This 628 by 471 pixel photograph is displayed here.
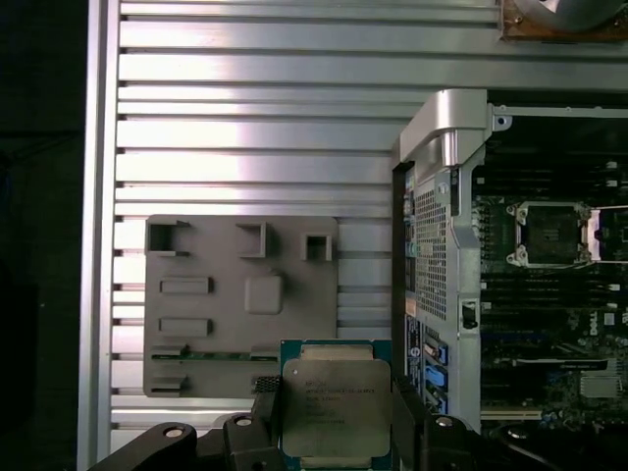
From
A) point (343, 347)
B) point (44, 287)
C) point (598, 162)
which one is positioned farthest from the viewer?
point (44, 287)

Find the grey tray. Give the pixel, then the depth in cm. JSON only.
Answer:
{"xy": [197, 325], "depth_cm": 43.1}

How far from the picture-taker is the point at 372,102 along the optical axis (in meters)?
0.460

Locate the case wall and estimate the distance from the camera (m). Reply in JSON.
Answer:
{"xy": [437, 255], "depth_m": 0.333}

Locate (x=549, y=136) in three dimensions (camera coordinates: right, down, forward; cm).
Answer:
(22.6, -9.8, 36.7)

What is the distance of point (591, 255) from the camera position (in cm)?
42.8

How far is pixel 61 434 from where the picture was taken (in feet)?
4.135

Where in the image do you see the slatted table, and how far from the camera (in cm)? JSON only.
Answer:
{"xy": [246, 147], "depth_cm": 45.6}

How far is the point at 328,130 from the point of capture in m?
0.458

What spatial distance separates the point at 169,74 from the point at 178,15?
0.239ft

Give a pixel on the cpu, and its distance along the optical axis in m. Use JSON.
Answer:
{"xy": [336, 402], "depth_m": 0.151}

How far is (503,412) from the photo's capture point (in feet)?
1.398

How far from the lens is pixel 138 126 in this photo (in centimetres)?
45.5

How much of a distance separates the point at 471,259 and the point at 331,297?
0.640 ft

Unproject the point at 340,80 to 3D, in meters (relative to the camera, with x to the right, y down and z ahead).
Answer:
(0.033, -0.188, 0.461)

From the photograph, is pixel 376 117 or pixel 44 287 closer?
pixel 376 117

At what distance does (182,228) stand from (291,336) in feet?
0.578

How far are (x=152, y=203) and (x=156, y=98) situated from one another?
125 millimetres

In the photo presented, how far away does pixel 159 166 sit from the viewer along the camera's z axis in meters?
0.454

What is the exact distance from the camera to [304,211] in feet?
1.493

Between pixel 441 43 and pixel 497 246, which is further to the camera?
pixel 441 43
